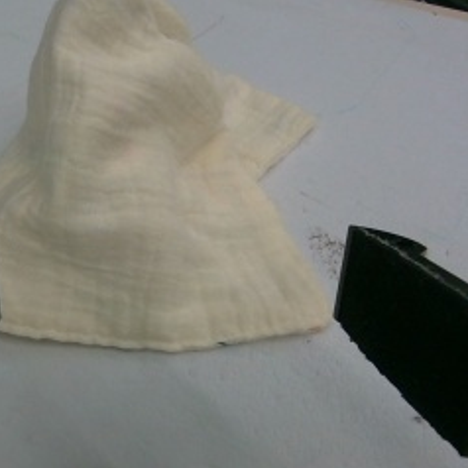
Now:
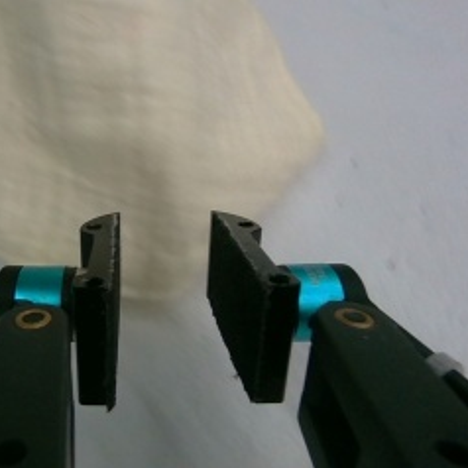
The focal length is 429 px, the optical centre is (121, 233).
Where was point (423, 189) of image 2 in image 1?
[261, 183]
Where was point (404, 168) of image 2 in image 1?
[248, 171]
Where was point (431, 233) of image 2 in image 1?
[268, 209]
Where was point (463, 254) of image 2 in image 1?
[289, 220]
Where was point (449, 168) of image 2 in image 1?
[278, 169]
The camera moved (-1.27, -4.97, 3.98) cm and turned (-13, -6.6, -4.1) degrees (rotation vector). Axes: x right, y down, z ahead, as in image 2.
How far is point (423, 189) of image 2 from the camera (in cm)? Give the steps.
Same point in image 1: (261, 183)
Lens distortion: small
With the camera's turn undone = (261, 183) rotated by (13, 6.6, 4.1) degrees = (335, 88)
Disparity in y = 88 − 189 = -101 px
Pixels from centre = 88 − 233 = -145 px
Depth = (focal length × move down − pixels from centre × move ahead) / disparity = (429 × (-4.97) − (-145) × 3.98) / (-101) = (-2132.13 − (-577.1)) / (-101) = -1555.03 / (-101) = 15.4 cm
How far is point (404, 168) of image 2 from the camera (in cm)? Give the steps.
Same point in image 1: (248, 171)
Lens distortion: small
With the camera's turn undone = (248, 171) rotated by (13, 6.6, 4.1) degrees = (322, 74)
Disparity in y = 74 − 168 = -94 px
Pixels from centre = 74 − 233 = -159 px
Depth = (focal length × move down − pixels from centre × move ahead) / disparity = (429 × (-4.97) − (-159) × 3.98) / (-94) = (-2132.13 − (-632.82)) / (-94) = -1499.31 / (-94) = 16.0 cm
